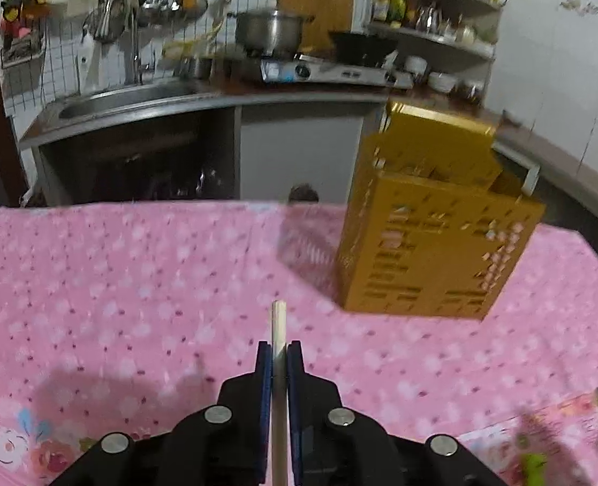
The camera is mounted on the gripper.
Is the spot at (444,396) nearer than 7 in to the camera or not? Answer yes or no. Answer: No
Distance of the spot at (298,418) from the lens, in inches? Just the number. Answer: 2.8
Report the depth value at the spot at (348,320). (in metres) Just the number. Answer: 0.271
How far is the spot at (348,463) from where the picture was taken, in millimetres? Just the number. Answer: 59
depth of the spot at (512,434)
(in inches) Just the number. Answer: 7.3
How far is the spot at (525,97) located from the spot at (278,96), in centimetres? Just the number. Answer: 138.5
